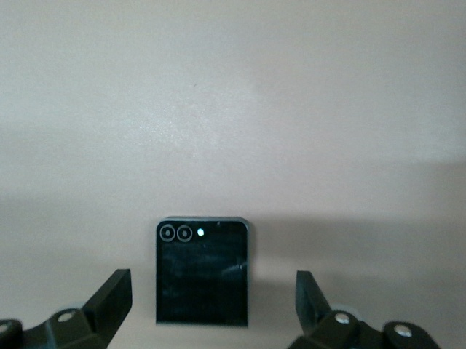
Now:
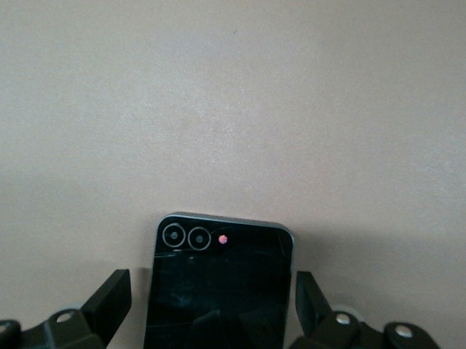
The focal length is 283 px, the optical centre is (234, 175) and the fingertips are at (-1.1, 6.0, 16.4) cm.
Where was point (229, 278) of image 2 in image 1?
[207, 258]
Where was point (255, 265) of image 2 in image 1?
[224, 248]
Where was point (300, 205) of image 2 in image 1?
[254, 202]
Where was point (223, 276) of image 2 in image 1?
[203, 257]
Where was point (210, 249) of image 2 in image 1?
[192, 240]
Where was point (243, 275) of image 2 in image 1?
[216, 255]
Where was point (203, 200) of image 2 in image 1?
[186, 206]
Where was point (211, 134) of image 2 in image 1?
[186, 160]
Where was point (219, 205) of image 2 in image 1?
[197, 208]
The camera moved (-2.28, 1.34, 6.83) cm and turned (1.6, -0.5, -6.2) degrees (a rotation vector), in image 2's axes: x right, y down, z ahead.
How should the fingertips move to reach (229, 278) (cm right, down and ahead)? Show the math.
Same point in image 1: (207, 258)
Lens distortion: small
Without the rotation = (207, 258) rotated by (-1.6, 0.5, 6.2) degrees = (200, 263)
Shift in x = 200 - 229 = -29 px
Pixels from centre = 200 - 234 = -34 px
Depth = (focal length * move right - pixels from centre * move ahead) / shift = (283 * (-2.28) - (-34) * 6.83) / (-29) = (-645.24 - (-232.22)) / (-29) = -413.02 / (-29) = 14.2 cm
Right of the camera = (x - centre x) * depth / focal length = (229 - 234) * 14.2 / 283 = -0.3 cm
Down from the camera = (y - centre y) * depth / focal length = (278 - 175) * 14.2 / 283 = 5.2 cm
Offset = (right, down, depth) - fingertips = (-0.3, 5.2, 14.2) - (-1.1, 6.0, 16.4) = (0.8, -0.8, -2.2) cm
Between the fingers? maybe
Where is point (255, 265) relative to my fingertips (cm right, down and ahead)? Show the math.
Same point in image 1: (224, 248)
Lens distortion: small
Without the rotation = (224, 248) rotated by (-1.6, 0.5, 6.2) degrees = (218, 255)
Shift in x = 218 - 255 = -37 px
Pixels from centre = 218 - 234 = -16 px
Depth = (focal length * move right - pixels from centre * move ahead) / shift = (283 * (-2.28) - (-16) * 6.83) / (-37) = (-645.24 - (-109.28)) / (-37) = -535.96 / (-37) = 14.5 cm
Right of the camera = (x - centre x) * depth / focal length = (255 - 234) * 14.5 / 283 = 1.1 cm
Down from the camera = (y - centre y) * depth / focal length = (265 - 175) * 14.5 / 283 = 4.6 cm
Offset = (right, down, depth) - fingertips = (1.1, 4.6, 14.5) - (-1.1, 6.0, 16.4) = (2.2, -1.4, -1.9) cm
Between the fingers? maybe
